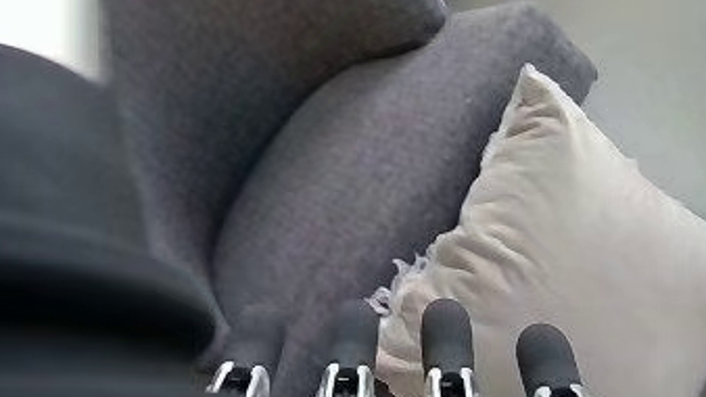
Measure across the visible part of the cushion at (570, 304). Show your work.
True size: about 33.5 cm
Edges: (455, 229), (700, 388)
Size in the image = sqrt((700 - 455)^2 + (388 - 229)^2) = 292 px
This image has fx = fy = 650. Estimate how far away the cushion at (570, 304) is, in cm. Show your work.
Depth = focal length * true size / size in the image = 650 * 33.5 / 292 = 74.6 cm
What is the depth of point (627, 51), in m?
1.31
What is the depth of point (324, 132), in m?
1.05
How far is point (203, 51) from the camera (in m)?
1.23
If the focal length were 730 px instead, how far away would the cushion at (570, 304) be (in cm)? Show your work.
Depth = focal length * true size / size in the image = 730 * 33.5 / 292 = 83.8 cm
